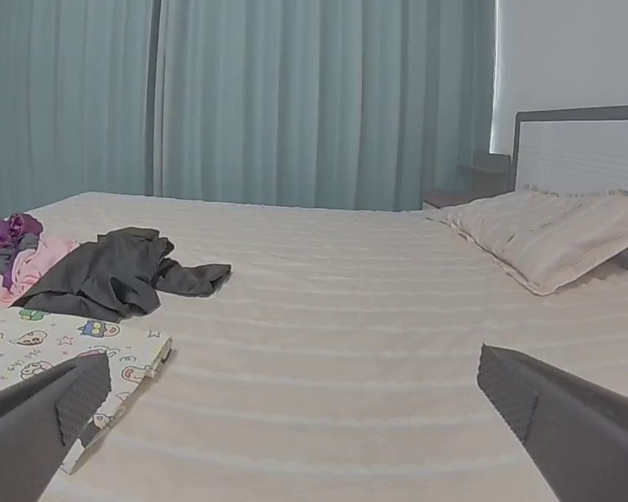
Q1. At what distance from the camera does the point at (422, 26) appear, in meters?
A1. 1.712 meters.

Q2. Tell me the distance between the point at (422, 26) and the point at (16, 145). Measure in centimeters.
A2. 240.5 centimeters.

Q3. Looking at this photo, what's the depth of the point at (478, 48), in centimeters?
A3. 174.9 centimeters.

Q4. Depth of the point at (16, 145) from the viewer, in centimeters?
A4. 188.5 centimeters.

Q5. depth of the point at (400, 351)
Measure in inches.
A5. 24.5 inches.

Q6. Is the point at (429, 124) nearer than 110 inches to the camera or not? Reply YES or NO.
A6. YES.

